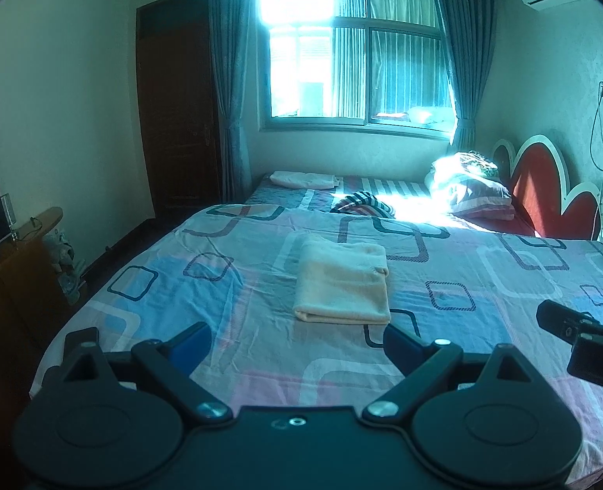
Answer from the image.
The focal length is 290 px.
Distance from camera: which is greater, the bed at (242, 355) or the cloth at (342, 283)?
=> The cloth.
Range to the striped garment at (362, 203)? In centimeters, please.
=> Around 139.3 centimeters.
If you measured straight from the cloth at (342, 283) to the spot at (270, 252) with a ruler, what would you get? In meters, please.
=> Around 0.233 meters.
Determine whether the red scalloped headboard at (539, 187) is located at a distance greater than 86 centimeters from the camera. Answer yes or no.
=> Yes.
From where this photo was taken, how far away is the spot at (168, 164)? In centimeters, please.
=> Around 252.3 centimeters.
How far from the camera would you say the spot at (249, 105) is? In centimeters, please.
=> Around 220.6 centimeters.
